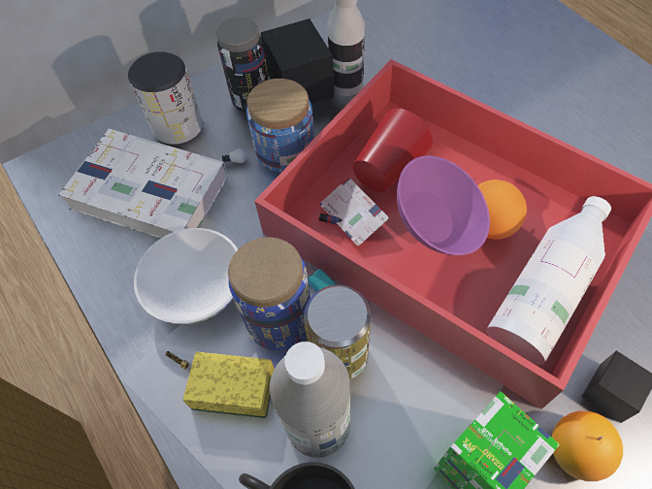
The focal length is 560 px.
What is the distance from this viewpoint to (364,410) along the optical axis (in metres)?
0.618

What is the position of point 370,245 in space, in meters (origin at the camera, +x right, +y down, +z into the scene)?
(0.057, 0.002, 0.722)

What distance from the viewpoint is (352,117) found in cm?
76.9

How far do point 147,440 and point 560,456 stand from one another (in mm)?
1201

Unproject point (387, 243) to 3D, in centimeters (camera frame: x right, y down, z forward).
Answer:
(8.0, -0.2, 72.3)

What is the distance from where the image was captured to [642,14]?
2267 mm

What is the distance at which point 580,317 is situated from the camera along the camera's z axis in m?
0.659

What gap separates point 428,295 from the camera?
683 mm

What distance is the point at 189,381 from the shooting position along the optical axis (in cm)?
60.7

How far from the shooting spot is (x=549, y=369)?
629 mm

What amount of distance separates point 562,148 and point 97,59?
688 mm

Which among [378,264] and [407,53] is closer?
[378,264]

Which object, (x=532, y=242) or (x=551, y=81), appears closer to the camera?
(x=532, y=242)

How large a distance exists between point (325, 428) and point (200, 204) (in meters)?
0.366

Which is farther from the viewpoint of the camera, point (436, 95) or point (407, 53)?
point (407, 53)

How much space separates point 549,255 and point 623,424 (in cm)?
20.2

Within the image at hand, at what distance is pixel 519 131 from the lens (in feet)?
2.394
